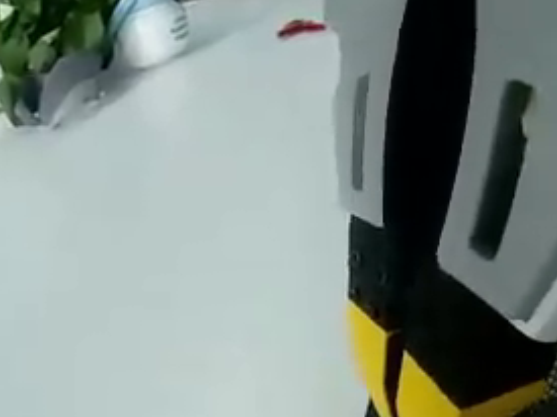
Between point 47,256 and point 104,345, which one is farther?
point 47,256

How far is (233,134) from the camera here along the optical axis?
34.4 cm

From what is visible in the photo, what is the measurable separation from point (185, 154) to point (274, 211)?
0.403 feet

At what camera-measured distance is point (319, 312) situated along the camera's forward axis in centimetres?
18.1

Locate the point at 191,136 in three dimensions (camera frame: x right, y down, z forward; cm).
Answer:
(-7.5, -6.5, 36.2)

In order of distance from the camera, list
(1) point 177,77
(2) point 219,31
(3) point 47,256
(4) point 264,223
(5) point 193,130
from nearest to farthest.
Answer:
(4) point 264,223 → (3) point 47,256 → (5) point 193,130 → (1) point 177,77 → (2) point 219,31

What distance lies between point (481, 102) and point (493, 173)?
1.1 centimetres

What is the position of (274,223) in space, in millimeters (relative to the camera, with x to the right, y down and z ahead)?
(-2, 8, 238)

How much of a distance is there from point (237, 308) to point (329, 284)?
0.04 meters

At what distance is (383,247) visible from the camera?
9.1 centimetres

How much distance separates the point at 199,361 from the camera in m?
0.17

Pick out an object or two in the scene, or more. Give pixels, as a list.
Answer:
- green plant (41, 21)

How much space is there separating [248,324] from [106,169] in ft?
0.79

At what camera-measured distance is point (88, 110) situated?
0.54 metres

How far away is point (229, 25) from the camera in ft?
2.56

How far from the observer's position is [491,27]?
0.06m

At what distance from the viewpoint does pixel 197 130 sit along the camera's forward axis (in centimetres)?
36.9

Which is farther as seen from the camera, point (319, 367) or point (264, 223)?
point (264, 223)
